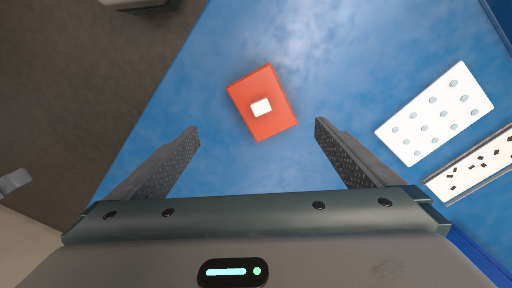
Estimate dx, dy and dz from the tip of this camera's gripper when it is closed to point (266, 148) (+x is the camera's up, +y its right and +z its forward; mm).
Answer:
(-26, 29, 299)

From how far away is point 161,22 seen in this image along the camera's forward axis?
3.384ft

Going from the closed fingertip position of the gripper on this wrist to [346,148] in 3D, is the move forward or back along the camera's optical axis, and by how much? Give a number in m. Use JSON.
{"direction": "back", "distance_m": 0.077}

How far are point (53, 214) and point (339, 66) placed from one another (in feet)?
8.20

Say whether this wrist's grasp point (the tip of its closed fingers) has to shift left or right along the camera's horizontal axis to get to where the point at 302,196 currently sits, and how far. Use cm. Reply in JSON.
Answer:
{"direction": "right", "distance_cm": 1.9}

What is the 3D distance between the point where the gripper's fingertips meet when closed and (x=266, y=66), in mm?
227

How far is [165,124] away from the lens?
485 millimetres

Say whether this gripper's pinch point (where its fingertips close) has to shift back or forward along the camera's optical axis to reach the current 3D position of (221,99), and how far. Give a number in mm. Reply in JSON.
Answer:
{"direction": "forward", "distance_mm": 246}

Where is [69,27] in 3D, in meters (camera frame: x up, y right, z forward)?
(0.657, -1.052, 1.053)

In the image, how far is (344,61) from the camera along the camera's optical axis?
41.2 centimetres

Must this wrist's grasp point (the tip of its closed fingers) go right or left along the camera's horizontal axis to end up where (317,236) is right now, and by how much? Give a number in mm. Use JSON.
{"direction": "right", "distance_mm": 20}

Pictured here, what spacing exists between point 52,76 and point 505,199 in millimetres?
2191

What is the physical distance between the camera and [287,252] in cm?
5.4

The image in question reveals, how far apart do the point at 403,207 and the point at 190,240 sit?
74 mm

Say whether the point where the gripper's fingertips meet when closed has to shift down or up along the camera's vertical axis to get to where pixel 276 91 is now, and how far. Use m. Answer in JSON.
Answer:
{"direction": "up", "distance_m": 0.099}

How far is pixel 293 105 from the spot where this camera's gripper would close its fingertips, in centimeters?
27.6

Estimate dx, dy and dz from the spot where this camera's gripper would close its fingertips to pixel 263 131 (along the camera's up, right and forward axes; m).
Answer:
(0.016, 0.018, 0.233)

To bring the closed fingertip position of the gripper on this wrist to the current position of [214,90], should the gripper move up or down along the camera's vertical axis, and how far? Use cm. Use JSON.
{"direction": "up", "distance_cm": 11.4}

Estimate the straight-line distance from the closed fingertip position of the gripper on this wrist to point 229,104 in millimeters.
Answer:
272

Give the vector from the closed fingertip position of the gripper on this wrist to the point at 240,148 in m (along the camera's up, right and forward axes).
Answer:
(-0.026, -0.042, 0.301)
